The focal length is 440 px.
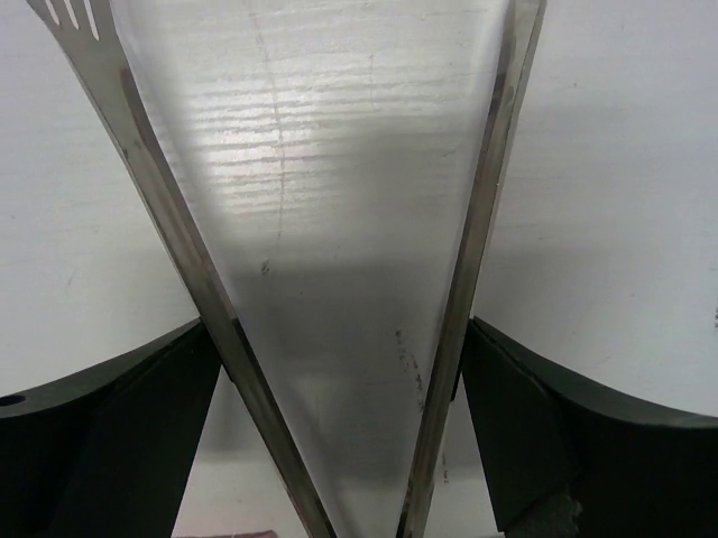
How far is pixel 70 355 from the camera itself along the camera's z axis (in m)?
0.152

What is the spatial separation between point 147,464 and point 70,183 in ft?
0.306

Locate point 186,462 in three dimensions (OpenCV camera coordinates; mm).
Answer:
(-47, 51, 119)

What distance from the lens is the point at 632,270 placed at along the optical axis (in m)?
0.146

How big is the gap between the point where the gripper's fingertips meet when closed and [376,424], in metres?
0.041

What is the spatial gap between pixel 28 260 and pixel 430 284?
133mm

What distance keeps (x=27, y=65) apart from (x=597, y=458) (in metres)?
0.173

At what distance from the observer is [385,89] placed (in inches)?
5.18

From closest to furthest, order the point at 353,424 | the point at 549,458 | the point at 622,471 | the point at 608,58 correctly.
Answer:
the point at 622,471 → the point at 549,458 → the point at 608,58 → the point at 353,424

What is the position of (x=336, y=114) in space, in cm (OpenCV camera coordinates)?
(-0.7, -4.9, 13.3)

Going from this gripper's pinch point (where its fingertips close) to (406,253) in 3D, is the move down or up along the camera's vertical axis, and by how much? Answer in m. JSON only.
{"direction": "up", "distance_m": 0.024}

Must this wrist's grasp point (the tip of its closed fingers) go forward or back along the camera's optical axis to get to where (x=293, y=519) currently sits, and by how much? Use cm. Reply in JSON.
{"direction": "forward", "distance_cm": 2.0}

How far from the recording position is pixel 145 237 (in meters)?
0.142

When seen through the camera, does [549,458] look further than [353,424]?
No

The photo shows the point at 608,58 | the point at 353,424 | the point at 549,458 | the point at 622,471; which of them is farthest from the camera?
the point at 353,424

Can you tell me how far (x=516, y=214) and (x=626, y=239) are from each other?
3.8cm

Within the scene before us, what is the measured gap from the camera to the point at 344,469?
16.4cm

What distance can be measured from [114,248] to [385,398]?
10.5 cm

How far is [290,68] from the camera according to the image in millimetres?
130

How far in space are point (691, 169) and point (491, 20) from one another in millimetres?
79

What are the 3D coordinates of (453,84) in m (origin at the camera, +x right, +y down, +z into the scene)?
(0.028, -0.057, 0.131)

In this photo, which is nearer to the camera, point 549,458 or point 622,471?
point 622,471

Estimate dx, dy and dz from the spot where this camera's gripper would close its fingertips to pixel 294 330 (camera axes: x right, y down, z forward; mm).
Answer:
(-16, 2, 1)

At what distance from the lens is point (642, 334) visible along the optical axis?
5.96 inches

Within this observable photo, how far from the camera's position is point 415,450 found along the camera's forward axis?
162mm

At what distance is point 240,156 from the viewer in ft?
0.446
